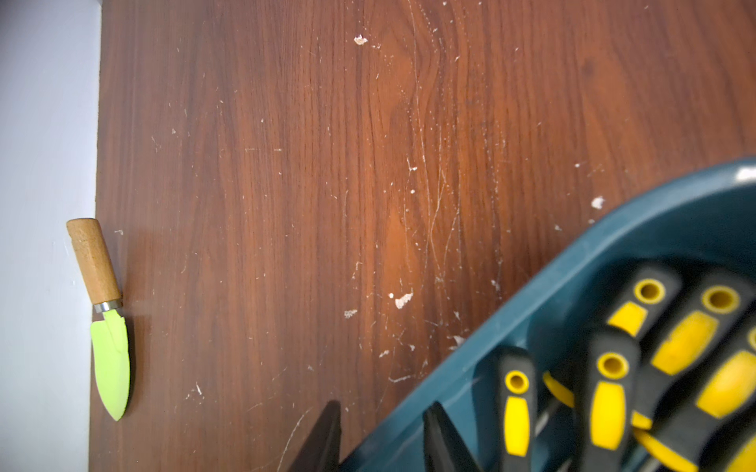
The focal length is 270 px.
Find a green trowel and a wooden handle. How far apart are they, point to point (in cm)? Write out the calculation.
Green trowel: at (108, 330), depth ~ 26.0 cm
Wooden handle: at (85, 231), depth ~ 25.6 cm
Difference in the image plane ~ 9.2 cm
Depth difference = 26.0 - 25.6 = 0.4 cm
Distance = sqrt(difference in the image plane**2 + depth difference**2) = sqrt(9.2**2 + 0.4**2) = 9.2 cm
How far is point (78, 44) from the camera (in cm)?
33.8
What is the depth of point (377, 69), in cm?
16.9
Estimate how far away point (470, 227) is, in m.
0.138
